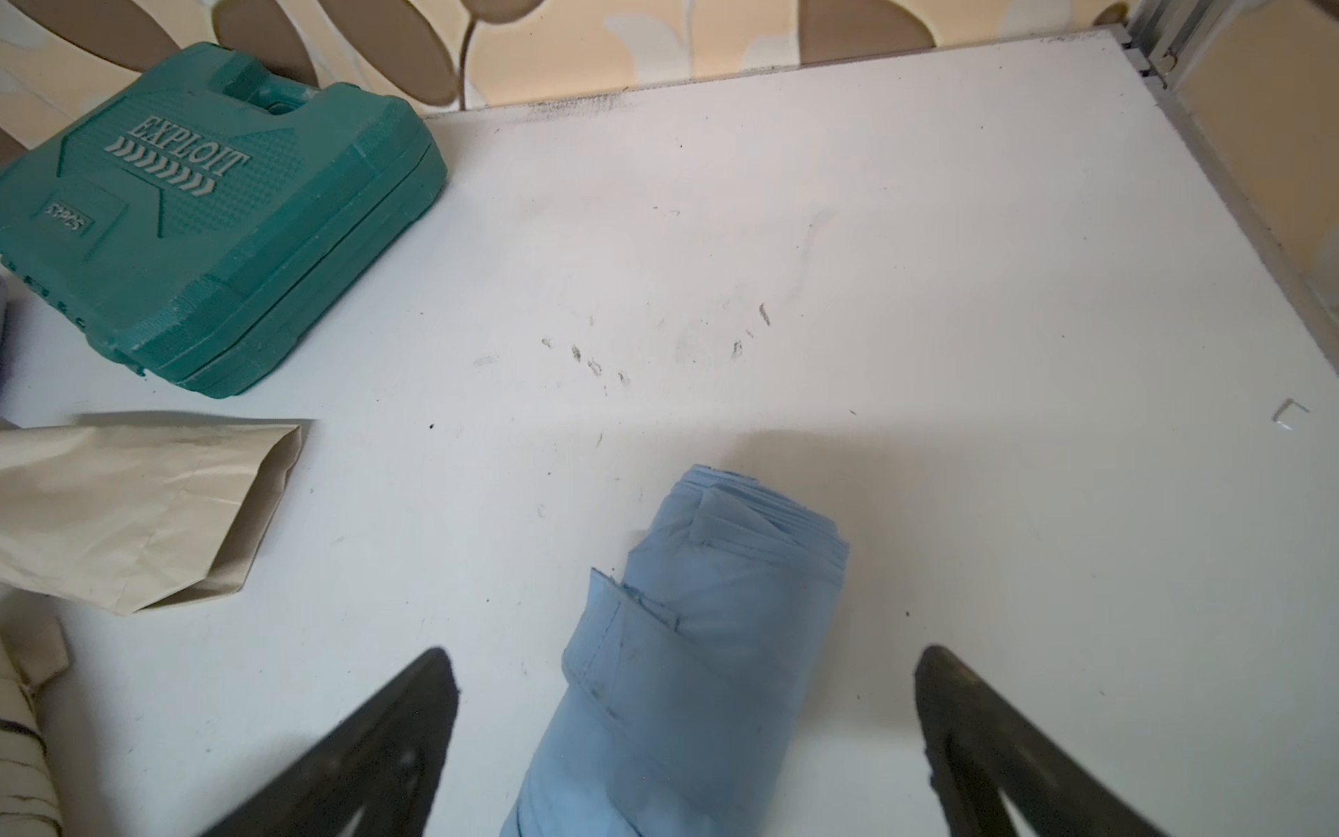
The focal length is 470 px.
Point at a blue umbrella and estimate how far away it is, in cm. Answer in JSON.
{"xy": [710, 616], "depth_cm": 14.0}
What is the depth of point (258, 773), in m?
0.179
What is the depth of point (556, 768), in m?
0.133
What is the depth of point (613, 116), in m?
0.339
